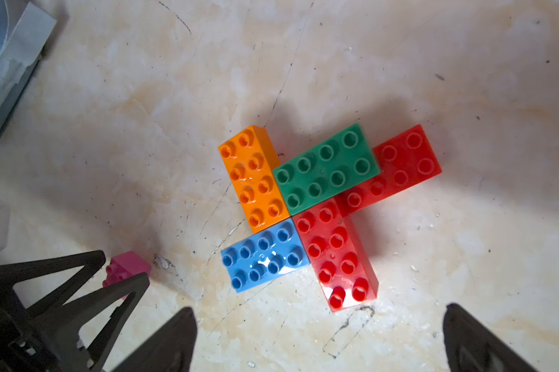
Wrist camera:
[request] Tell me if the green brick located at (x=339, y=163) is wider than 2 centimeters.
[reply] Yes
[request] What distance is the green brick located at (x=339, y=163) from the camera at? Report lengths in centimetres. Roughly is fine. Number only.
[reply] 15
[request] Checking: how far is the green brick located at (x=339, y=163) from the orange brick located at (x=248, y=153)? Report lengths in centimetres. Roughly is fine. Number only.
[reply] 6
[request] Determine the length of the green brick located at (x=339, y=163). Report lengths in centimetres. Roughly is fine. Number only.
[reply] 6
